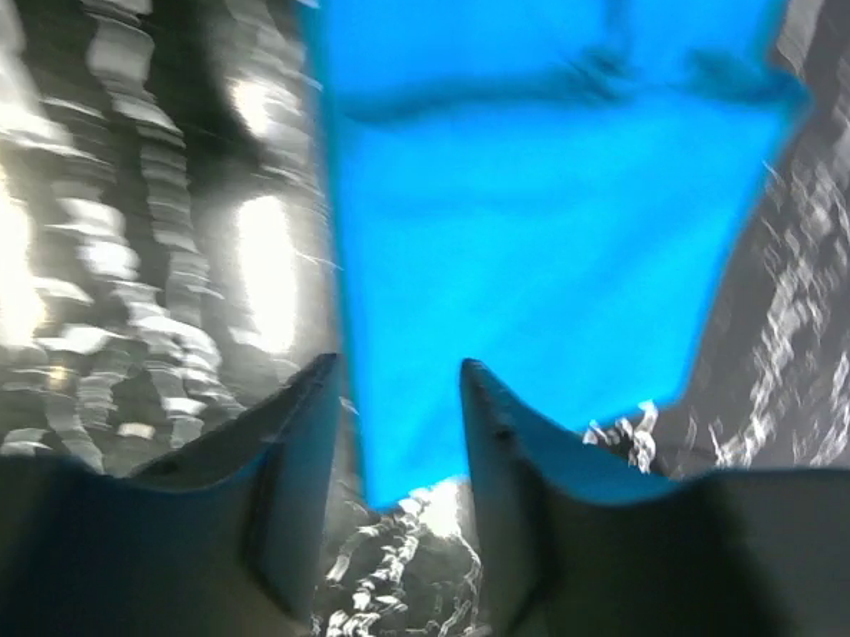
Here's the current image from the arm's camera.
Measured along the approach axis, the fingertips are short of the blue cloth near x=550, y=242 by 106 millimetres.
I need to move sideways to line up with the blue cloth near x=550, y=242, and the move is 67 millimetres right.
